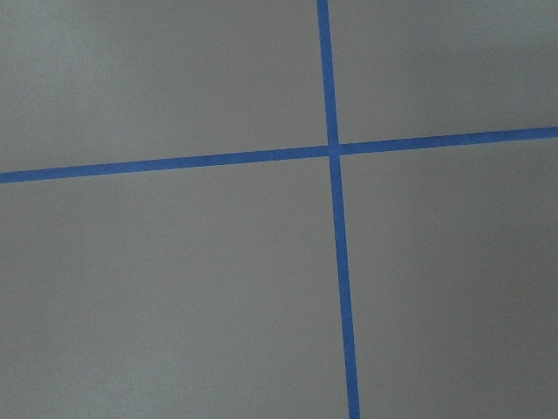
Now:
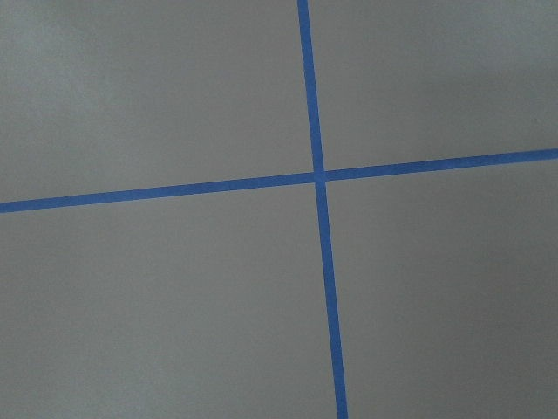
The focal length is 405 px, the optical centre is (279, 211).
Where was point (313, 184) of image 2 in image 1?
[327, 158]
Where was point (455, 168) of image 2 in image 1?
[474, 143]
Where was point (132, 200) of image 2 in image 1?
[140, 171]
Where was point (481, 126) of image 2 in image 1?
[502, 100]
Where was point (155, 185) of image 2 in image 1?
[163, 156]
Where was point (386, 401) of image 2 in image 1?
[398, 381]
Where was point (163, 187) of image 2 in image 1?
[172, 158]
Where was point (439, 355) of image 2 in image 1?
[454, 336]
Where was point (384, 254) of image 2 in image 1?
[398, 231]
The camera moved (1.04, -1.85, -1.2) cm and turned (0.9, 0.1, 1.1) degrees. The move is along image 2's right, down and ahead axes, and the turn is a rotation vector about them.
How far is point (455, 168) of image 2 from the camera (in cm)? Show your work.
Same point in image 1: (474, 143)
Lens distortion: small
Without the rotation = (474, 143) rotated by (-0.9, -0.1, -1.1) degrees = (471, 146)
Disparity in y = 146 - 168 = -22 px
Pixels from centre = 146 - 211 = -65 px
Depth = (focal length * move down - pixels from centre * move ahead) / disparity = (405 * (-1.85) - (-65) * (-1.2)) / (-22) = (-749.25 - 78) / (-22) = -827.25 / (-22) = 37.6 cm
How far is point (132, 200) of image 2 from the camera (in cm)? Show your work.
Same point in image 1: (140, 171)
Lens distortion: small
Without the rotation = (140, 171) rotated by (-0.9, -0.1, -1.1) degrees = (139, 180)
Disparity in y = 180 - 200 = -20 px
Pixels from centre = 180 - 211 = -31 px
Depth = (focal length * move down - pixels from centre * move ahead) / disparity = (405 * (-1.85) - (-31) * (-1.2)) / (-20) = (-749.25 - 37.2) / (-20) = -786.45 / (-20) = 39.3 cm
